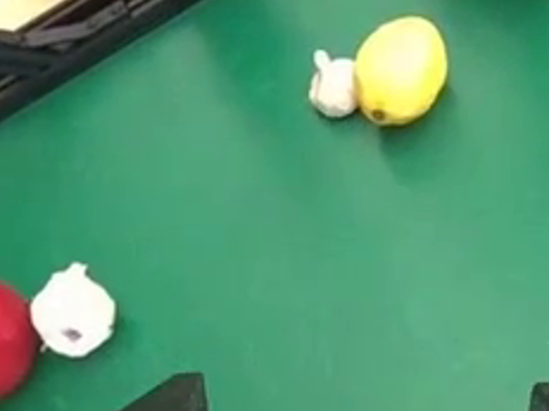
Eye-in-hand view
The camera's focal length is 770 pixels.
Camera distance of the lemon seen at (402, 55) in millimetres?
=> Roughly 414 millimetres.
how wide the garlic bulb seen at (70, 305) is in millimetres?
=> Roughly 41 millimetres.
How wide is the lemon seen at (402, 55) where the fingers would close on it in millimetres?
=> Roughly 50 millimetres.
